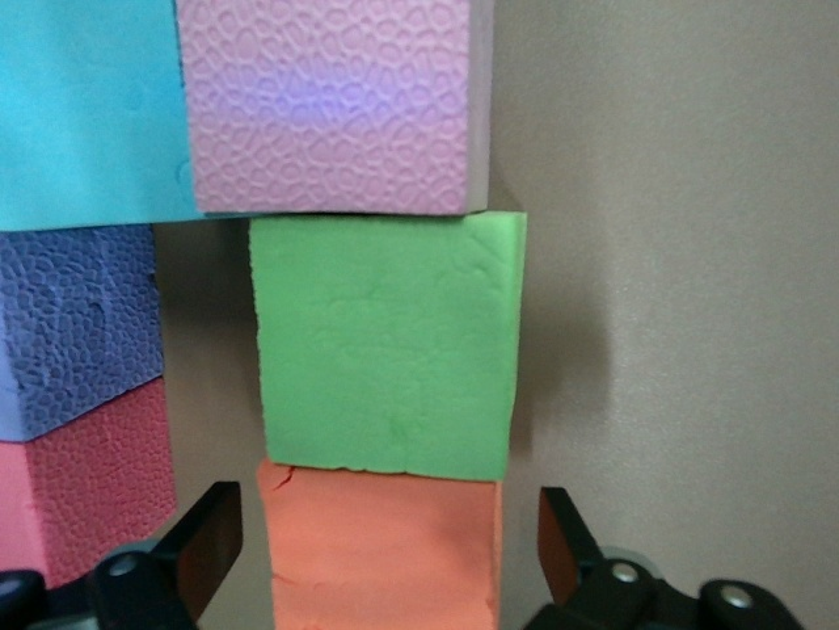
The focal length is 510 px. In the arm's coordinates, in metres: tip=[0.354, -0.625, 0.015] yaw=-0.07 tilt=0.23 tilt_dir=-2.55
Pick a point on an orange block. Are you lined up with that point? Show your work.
Orange block: pixel (386, 551)
Where the gripper would land: (391, 513)
Offset right in the picture ≈ 0.007 m
Offset up in the picture ≈ 0.013 m (as if seen from straight overhead; perspective puts the point's pixel below the landing spot)
Picture right, in the arm's axes = (cos(yaw), sin(yaw)) = (cos(-0.07), sin(-0.07)) = (0.998, -0.070)
Picture up, in the arm's axes = (-sin(yaw), cos(yaw)) = (0.070, 0.998)
Move = offset right × picture right + offset up × picture up = 0.007 × (0.998, -0.070) + 0.013 × (0.070, 0.998) = (0.008, 0.012) m
Goal = tip + move = (0.354, -0.625) + (0.008, 0.012) = (0.362, -0.613) m
Length of the move = √(0.008² + 0.012²) = 0.014 m
Lined up (within 0.02 m)? 0.014 < 0.02, so yes
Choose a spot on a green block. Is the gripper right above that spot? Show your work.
Green block: pixel (388, 314)
Where the gripper would land: (391, 513)
Offset right in the picture ≈ 0.011 m
Offset up in the picture ≈ 0.074 m
Picture right, in the arm's axes = (cos(yaw), sin(yaw)) = (cos(-0.07), sin(-0.07)) = (0.998, -0.070)
Picture up, in the arm's axes = (-sin(yaw), cos(yaw)) = (0.070, 0.998)
Move = offset right × picture right + offset up × picture up = 0.011 × (0.998, -0.070) + 0.074 × (0.070, 0.998) = (0.016, 0.073) m
Goal = tip + move = (0.354, -0.625) + (0.016, 0.073) = (0.370, -0.552) m
Length of the move = √(0.016² + 0.073²) = 0.075 m
Lined up (within 0.02 m)? 0.075 ≥ 0.02, so no
